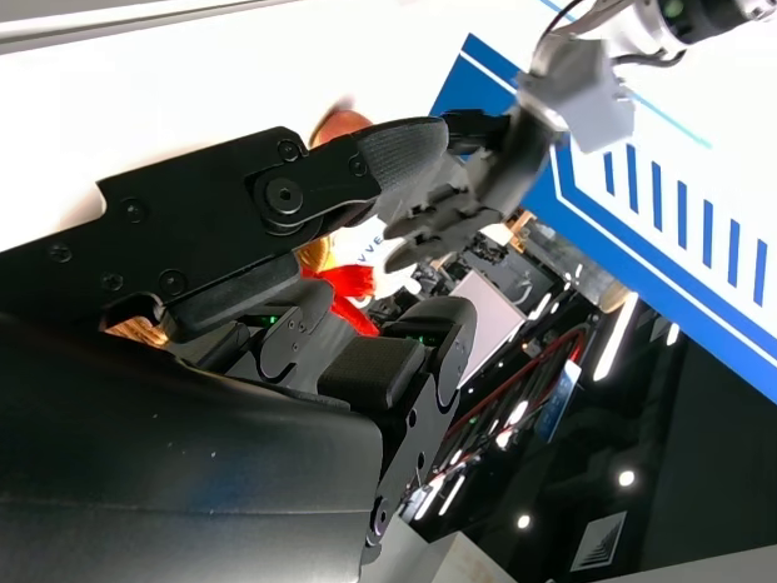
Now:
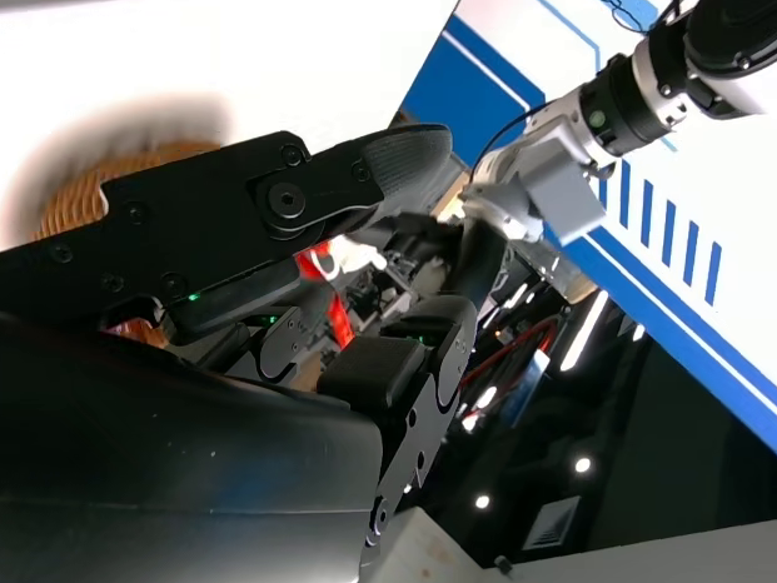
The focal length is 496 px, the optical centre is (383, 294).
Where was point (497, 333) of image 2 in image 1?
[524, 346]
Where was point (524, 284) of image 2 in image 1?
[548, 294]
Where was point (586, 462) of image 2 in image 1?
[629, 475]
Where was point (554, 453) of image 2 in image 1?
[595, 467]
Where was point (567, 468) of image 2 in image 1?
[610, 482]
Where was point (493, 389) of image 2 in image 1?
[524, 404]
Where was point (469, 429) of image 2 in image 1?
[503, 446]
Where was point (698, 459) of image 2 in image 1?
[751, 466]
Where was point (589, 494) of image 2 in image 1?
[636, 509]
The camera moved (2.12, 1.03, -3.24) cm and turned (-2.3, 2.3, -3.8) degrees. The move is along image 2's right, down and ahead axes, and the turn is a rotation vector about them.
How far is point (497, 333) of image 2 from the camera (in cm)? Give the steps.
Match in image 1: (524, 346)
Lens distortion: small
Corrected for the turn = (524, 346) rotated by (2.3, -2.3, 3.8) degrees = (499, 334)
Disparity in x = 499 − 497 = 2 px, too small to triangulate
Depth ≈ 506.8 cm
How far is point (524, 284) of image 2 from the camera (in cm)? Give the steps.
Match in image 1: (548, 294)
Lens distortion: small
Corrected for the turn = (548, 294) rotated by (2.3, -2.3, 3.8) degrees = (527, 284)
Disparity in x = 527 − 524 = 3 px, too small to triangulate
Depth ≈ 488.0 cm
